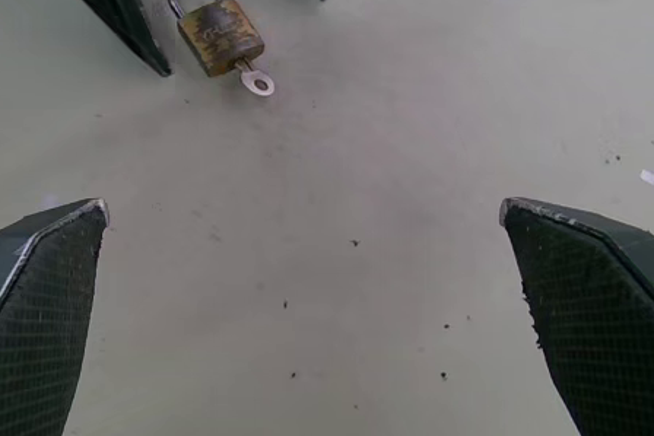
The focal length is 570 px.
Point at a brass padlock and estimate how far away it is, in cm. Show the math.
Position in the image: (225, 41)
Opposite edges: (195, 54), (249, 21)
Span in pixels = √((249 - 195)² + (54 - 21)²) = 63 px
Physical span ≈ 2.4 cm
Distance from the camera = focal length · physical span / span in pixels = 570 · 2.4 / 63 = 21.7 cm
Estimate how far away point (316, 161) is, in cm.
20.7
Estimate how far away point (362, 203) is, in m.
0.199
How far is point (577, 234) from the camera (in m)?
0.079
